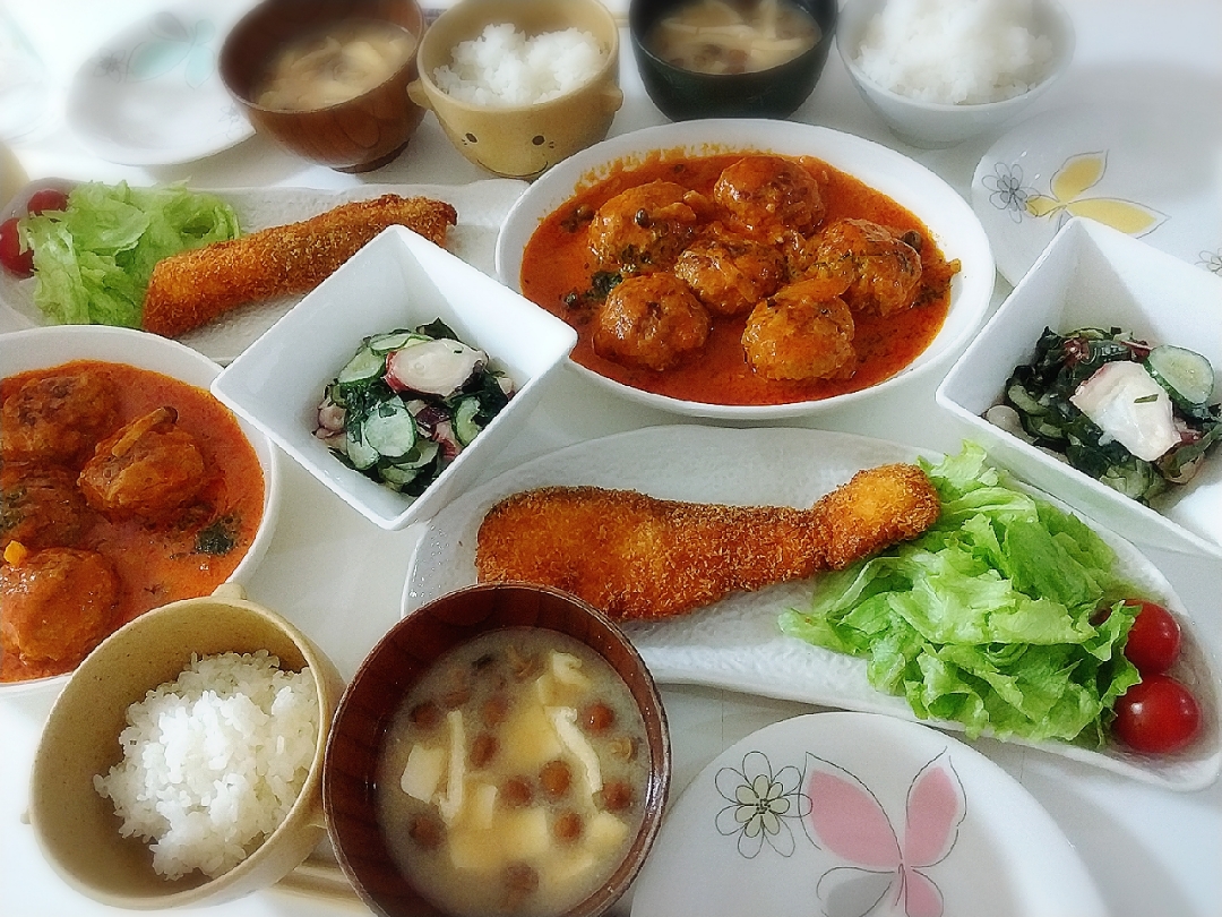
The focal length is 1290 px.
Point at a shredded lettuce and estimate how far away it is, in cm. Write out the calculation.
Location: (988, 614)
Edge pixels: (822, 577), (1134, 668)
Apparent size = √((1134 - 822)² + (668 - 577)²) = 325 px
Real size ≈ 11.7 cm
Depth = focal length × real size / apparent size = 1290 × 11.7 / 325 = 46.4 cm
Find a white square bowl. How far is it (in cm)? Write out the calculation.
Location: (378, 309)
Edge pixels: (231, 408), (559, 319)
Apparent size = √((559 - 231)² + (408 - 319)²) = 340 px
Real size ≈ 13.9 cm
Depth = focal length × real size / apparent size = 1290 × 13.9 / 340 = 52.7 cm
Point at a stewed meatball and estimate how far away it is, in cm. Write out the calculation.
Location: (144, 470)
Edge pixels: (86, 499), (197, 444)
Apparent size = √((197 - 86)² + (499 - 444)²) = 124 px
Real size ≈ 5.0 cm
Depth = focal length × real size / apparent size = 1290 × 5.0 / 124 = 52.0 cm
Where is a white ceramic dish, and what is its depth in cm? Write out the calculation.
Location: (779, 140)
Edge pixels: (525, 193), (991, 258)
Apparent size = √((991 - 525)² + (258 - 193)²) = 471 px
Real size ≈ 22.3 cm
Depth = focal length × real size / apparent size = 1290 × 22.3 / 471 = 61.1 cm
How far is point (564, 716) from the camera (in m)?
0.447
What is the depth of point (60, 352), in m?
0.567
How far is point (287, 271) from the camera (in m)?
0.605
